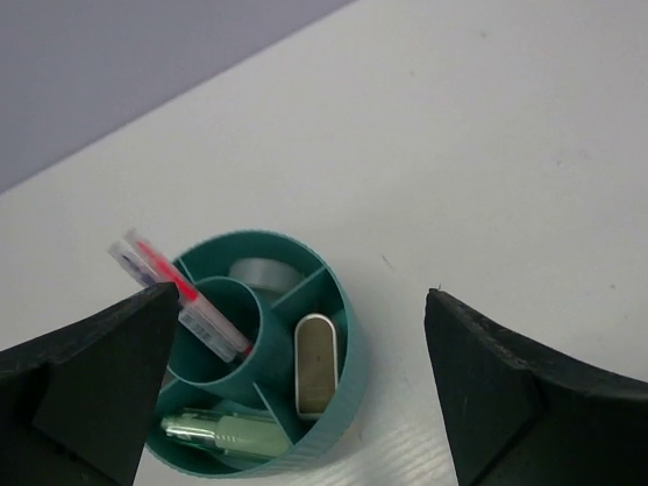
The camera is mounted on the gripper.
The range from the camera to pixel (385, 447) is 12 inches.
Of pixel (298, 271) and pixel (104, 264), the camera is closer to pixel (298, 271).
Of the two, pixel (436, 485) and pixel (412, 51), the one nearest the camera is pixel (436, 485).
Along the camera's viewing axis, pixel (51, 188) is 20 inches out.
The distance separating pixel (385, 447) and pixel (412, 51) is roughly 15 inches.
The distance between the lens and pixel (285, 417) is 10 inches.
